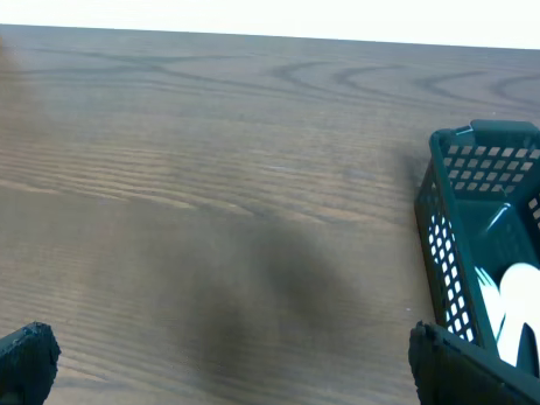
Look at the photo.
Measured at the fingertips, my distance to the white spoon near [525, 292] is 13 in.
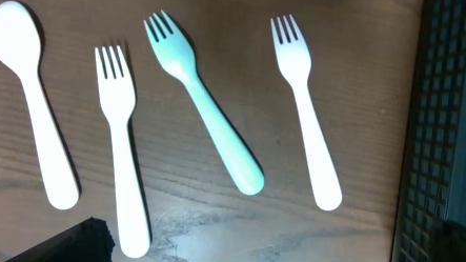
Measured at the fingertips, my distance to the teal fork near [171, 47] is 8 in.
